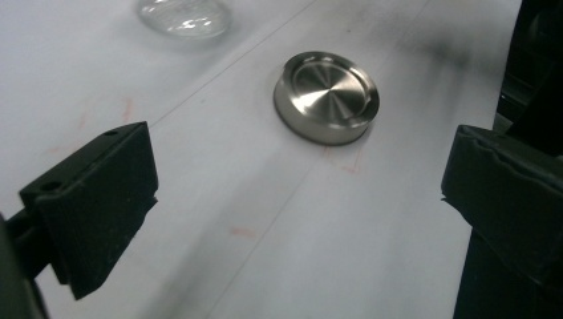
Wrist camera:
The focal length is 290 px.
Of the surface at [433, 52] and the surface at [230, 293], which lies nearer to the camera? surface at [230, 293]
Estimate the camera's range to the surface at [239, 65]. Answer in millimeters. 218
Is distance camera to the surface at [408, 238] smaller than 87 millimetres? nope
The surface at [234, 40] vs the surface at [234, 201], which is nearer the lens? surface at [234, 201]
